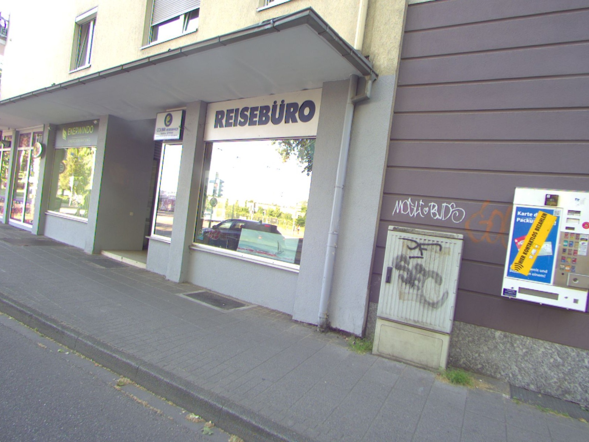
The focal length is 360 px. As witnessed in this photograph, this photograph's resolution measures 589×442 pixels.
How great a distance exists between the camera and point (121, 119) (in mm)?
8752

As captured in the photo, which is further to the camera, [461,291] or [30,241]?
[30,241]

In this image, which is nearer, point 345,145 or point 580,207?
point 580,207

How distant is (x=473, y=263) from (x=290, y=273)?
7.89 ft

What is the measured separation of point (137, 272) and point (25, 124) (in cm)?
750

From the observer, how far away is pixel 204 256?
6354 mm

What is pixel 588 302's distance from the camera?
124 inches

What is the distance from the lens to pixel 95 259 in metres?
8.02

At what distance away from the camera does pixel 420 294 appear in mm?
3763

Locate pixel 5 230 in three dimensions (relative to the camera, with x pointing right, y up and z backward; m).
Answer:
(-8.82, -0.30, -11.18)

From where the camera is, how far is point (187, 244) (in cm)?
651

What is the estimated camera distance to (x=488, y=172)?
12.6 ft

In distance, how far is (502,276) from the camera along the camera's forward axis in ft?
12.2

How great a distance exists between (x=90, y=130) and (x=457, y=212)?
9101 millimetres

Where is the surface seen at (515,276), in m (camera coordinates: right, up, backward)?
(2.10, -0.51, -3.42)

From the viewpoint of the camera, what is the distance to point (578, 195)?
10.7 ft

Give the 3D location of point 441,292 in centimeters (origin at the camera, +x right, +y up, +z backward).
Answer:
(150, -70, -366)

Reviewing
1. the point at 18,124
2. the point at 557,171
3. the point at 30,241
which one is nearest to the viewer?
the point at 557,171

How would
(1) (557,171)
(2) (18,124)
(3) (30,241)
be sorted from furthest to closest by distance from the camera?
(2) (18,124)
(3) (30,241)
(1) (557,171)

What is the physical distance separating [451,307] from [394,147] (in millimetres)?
1855

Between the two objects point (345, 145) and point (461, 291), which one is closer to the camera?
point (461, 291)

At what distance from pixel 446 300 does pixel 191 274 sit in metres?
4.47

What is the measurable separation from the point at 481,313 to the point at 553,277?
0.76 meters
